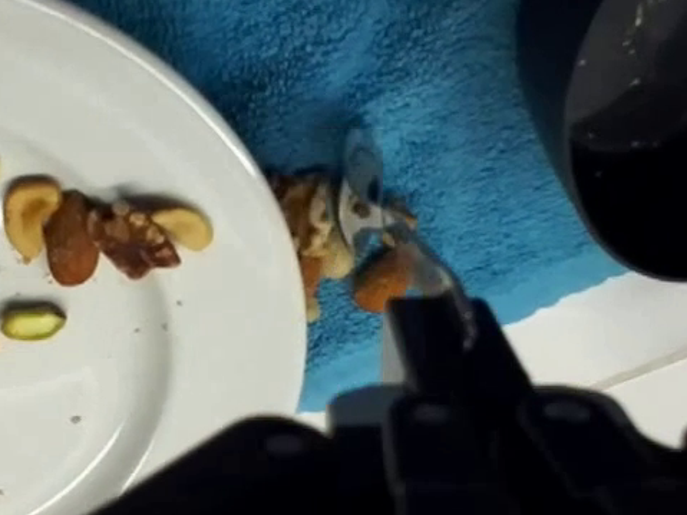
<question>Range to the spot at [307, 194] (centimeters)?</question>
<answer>About 26.9 centimeters</answer>
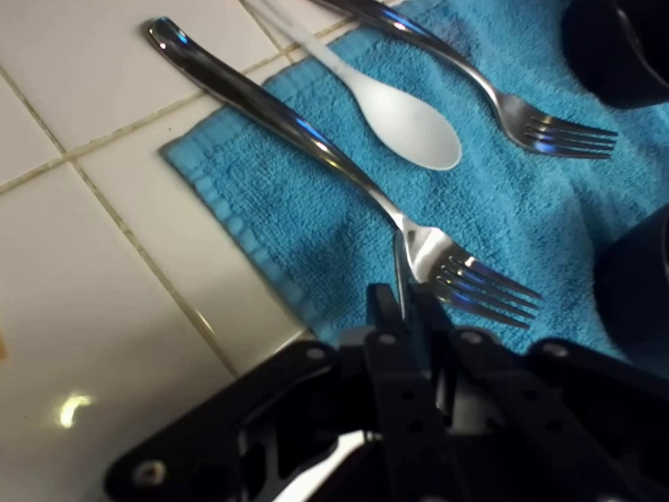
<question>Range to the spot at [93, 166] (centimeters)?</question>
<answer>About 19.6 centimeters</answer>
